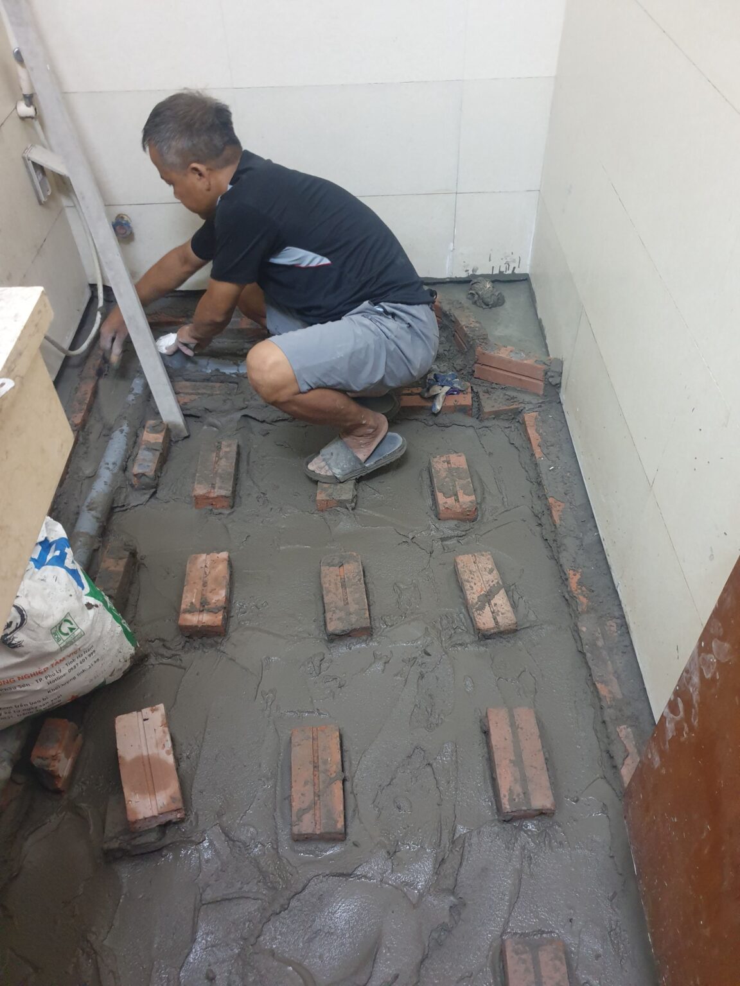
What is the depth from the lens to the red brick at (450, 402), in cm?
205.6
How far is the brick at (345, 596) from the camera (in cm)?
174.5
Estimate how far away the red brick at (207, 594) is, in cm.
175.9
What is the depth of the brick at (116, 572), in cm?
165.8
